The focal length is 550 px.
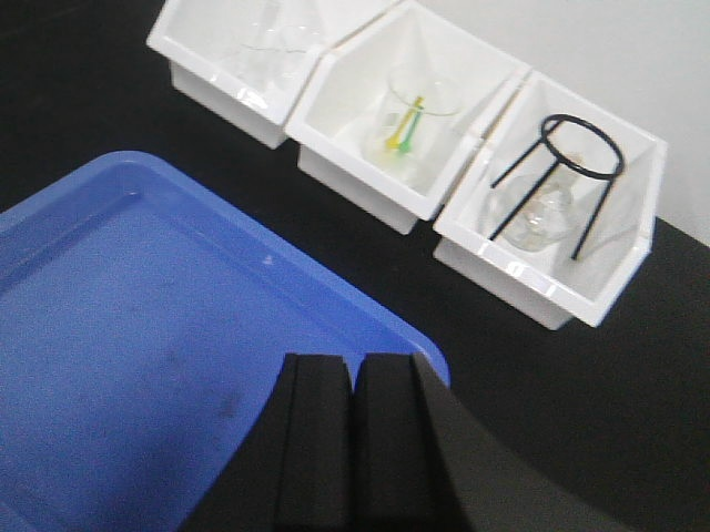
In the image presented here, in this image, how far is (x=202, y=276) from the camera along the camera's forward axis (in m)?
0.44

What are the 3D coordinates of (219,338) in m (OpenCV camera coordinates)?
(-0.101, 0.066, 0.410)

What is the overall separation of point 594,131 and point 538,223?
0.315 ft

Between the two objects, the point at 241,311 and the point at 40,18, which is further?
the point at 40,18

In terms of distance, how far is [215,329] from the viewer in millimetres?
414

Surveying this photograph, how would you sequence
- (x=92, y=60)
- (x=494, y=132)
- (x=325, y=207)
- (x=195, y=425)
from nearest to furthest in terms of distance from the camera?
(x=195, y=425) → (x=494, y=132) → (x=325, y=207) → (x=92, y=60)

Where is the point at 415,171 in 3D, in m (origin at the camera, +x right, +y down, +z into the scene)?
(0.064, -0.083, 0.573)

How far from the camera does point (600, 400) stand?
0.48 metres

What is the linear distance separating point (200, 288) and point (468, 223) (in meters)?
0.27

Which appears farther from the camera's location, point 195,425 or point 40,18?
point 40,18

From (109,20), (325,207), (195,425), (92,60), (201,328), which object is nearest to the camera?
(195,425)

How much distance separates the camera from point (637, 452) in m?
0.46

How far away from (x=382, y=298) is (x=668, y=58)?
0.40m

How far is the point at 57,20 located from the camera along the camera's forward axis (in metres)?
0.59

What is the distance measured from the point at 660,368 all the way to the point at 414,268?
250mm

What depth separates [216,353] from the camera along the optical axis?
1.320ft

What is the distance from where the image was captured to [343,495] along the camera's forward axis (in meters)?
0.07

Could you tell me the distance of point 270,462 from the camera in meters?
0.08

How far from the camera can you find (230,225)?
1.463 ft

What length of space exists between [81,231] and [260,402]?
196 mm

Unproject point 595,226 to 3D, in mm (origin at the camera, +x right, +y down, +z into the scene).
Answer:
(238, -24, 547)

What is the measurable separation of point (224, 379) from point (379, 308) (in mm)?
128
